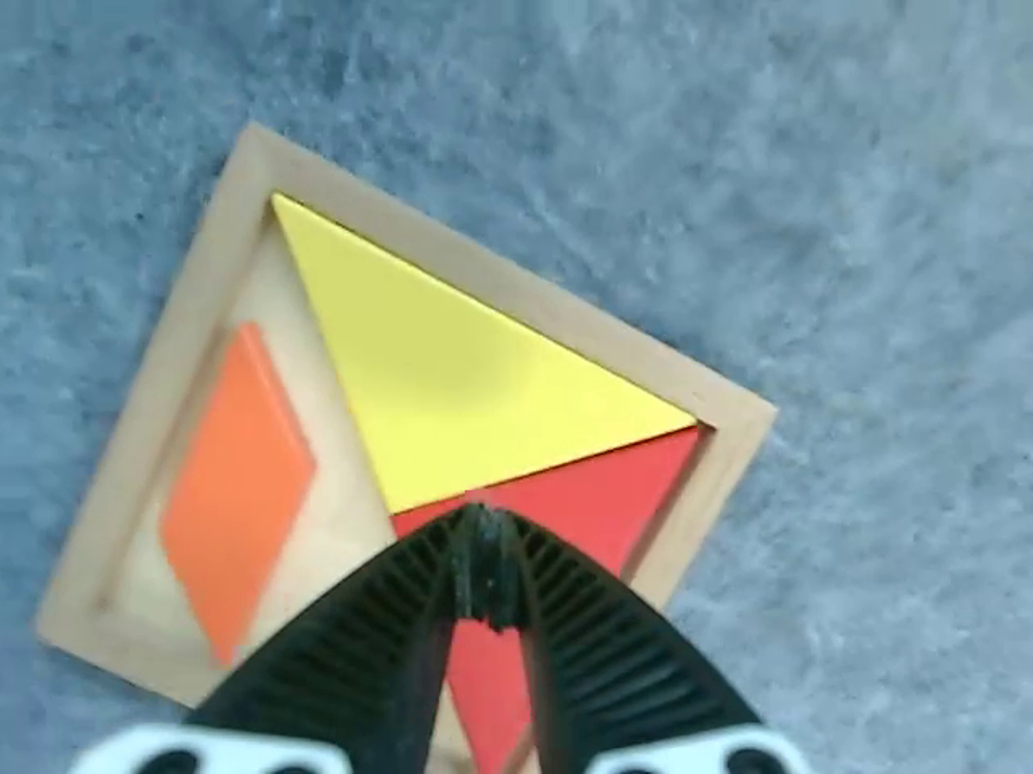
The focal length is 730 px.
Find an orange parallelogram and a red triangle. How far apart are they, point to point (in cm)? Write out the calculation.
Orange parallelogram: at (239, 486), depth ≈ 16.7 cm
Red triangle: at (599, 502), depth ≈ 17.0 cm
Difference across the image ≈ 8.2 cm
Depth difference = 17.0 − 16.7 = 0.3 cm
Total distance = √(difference across the image² + depth difference²) = √(8.2² + 0.3²) = 8.2 cm
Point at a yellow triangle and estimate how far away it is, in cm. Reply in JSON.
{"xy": [454, 379], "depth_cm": 16.3}
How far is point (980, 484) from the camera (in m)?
0.178
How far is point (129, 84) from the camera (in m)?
0.155
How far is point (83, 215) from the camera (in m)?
0.158
